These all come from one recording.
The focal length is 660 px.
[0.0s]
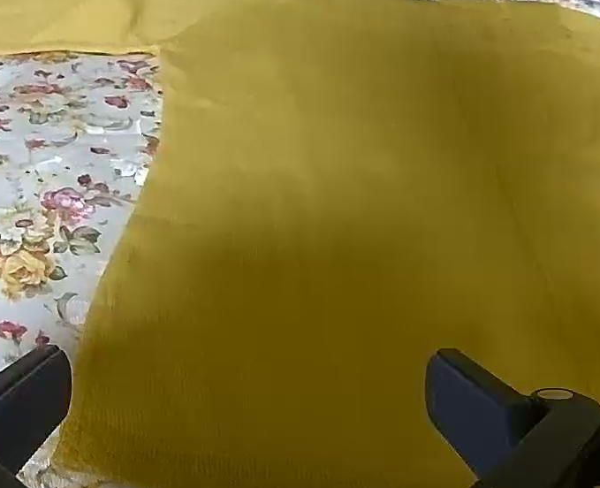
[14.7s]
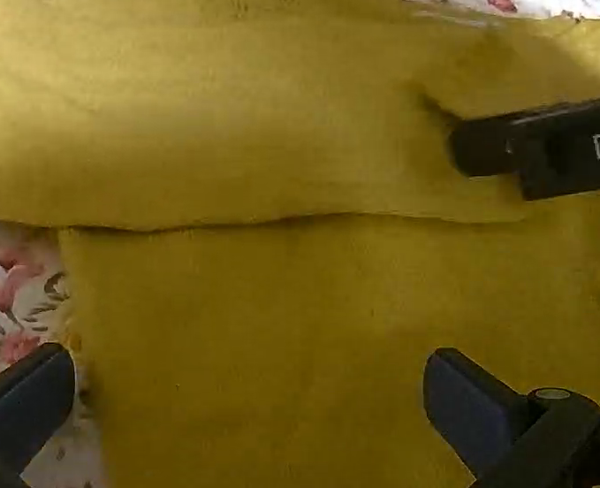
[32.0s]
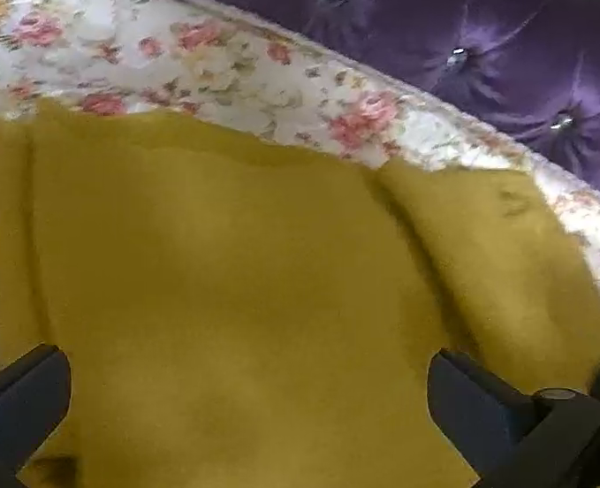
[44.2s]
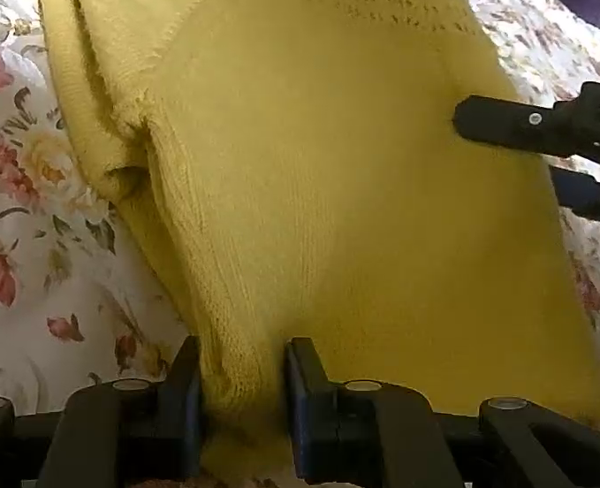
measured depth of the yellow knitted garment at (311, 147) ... 19.5 cm
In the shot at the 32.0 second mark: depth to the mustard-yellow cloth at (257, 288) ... 25.2 cm
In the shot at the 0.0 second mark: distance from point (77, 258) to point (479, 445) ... 19.6 cm
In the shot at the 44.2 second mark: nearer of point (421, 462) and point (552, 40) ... point (421, 462)
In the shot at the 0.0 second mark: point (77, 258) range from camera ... 26.2 cm
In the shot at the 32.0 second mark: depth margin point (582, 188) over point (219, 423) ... 26.2 cm
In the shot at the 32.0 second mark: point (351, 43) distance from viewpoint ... 43.6 cm
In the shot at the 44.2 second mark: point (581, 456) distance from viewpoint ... 8.3 cm
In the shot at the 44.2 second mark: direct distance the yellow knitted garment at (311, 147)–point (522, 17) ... 47.3 cm
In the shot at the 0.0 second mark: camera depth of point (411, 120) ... 40.9 cm
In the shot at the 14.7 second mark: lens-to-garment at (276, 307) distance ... 17.4 cm
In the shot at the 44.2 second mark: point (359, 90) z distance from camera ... 22.8 cm
